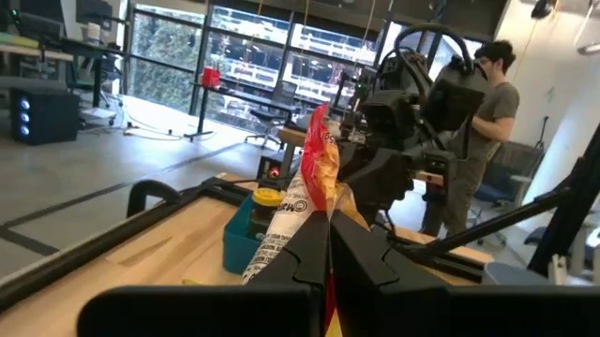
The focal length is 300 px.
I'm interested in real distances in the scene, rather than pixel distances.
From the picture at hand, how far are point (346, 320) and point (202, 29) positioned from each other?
5.161 metres

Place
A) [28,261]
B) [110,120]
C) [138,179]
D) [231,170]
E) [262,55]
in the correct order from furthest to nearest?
[262,55]
[110,120]
[231,170]
[138,179]
[28,261]

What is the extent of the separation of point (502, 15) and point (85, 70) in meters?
5.294

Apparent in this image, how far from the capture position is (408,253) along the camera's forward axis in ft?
2.134

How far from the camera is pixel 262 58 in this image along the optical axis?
451.6 centimetres

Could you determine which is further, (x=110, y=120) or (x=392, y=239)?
(x=110, y=120)

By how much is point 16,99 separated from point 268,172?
2447mm

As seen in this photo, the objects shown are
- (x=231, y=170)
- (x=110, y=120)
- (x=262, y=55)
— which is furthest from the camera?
(x=262, y=55)

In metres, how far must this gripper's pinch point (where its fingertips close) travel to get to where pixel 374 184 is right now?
0.230

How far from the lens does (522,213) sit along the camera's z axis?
58.6cm

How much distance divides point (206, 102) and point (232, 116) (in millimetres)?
431

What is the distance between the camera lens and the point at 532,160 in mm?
3449

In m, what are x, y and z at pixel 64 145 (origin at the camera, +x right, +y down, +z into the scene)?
(-2.436, -0.267, 3.081)

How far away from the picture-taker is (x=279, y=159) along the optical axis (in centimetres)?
265.0

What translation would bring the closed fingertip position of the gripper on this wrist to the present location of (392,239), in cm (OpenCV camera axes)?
(19.3, 13.3, 57.2)

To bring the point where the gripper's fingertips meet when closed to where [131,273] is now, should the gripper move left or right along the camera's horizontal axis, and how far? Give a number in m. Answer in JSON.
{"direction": "left", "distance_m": 0.240}

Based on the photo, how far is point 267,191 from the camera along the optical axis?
0.517m

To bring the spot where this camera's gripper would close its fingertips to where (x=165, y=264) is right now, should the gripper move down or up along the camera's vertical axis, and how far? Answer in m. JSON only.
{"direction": "down", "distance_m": 0.118}

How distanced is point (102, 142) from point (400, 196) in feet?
12.779

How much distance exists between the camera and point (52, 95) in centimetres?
290.3

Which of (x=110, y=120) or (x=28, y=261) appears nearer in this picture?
(x=28, y=261)

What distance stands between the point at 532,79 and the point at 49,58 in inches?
209.72

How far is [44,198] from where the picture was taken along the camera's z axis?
2.083 metres

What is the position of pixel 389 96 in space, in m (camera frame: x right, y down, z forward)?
(0.102, -0.087, 0.352)

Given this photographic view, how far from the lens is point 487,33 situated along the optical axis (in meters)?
3.911

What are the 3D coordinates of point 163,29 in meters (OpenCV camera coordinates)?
(-2.102, -2.163, 4.580)
